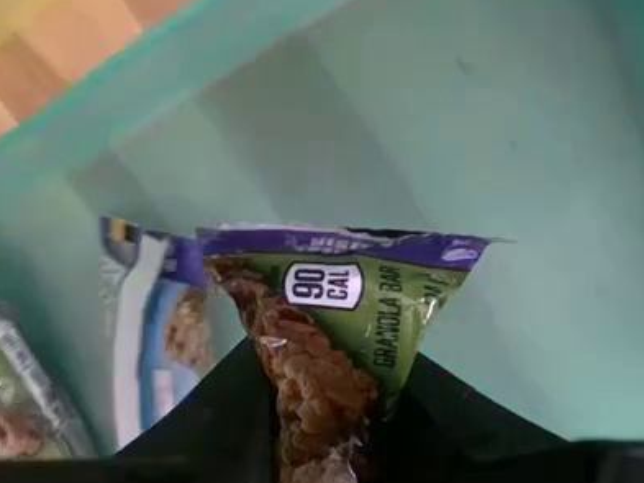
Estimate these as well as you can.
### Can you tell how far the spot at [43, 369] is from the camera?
152 mm.

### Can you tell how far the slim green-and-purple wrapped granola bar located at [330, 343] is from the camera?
79 mm.

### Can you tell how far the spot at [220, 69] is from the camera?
128 mm.

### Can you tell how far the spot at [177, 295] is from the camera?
135 mm.

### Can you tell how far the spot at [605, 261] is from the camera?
146 mm.

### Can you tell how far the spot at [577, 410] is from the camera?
167 mm.

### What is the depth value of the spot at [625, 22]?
124 mm.

